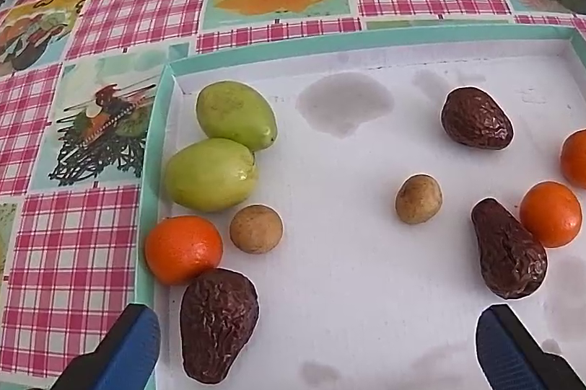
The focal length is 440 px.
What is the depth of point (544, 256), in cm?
19.7
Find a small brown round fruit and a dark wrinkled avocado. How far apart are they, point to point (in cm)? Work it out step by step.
Small brown round fruit: at (254, 229), depth ~ 22.2 cm
Dark wrinkled avocado: at (218, 307), depth ~ 19.2 cm
Offset across the image ~ 3.6 cm
Depth offset = 22.2 - 19.2 = 3.0 cm
Distance = sqrt(offset across the image**2 + depth offset**2) = sqrt(3.6**2 + 3.0**2) = 4.7 cm
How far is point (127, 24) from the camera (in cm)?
33.6
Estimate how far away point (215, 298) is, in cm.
19.4
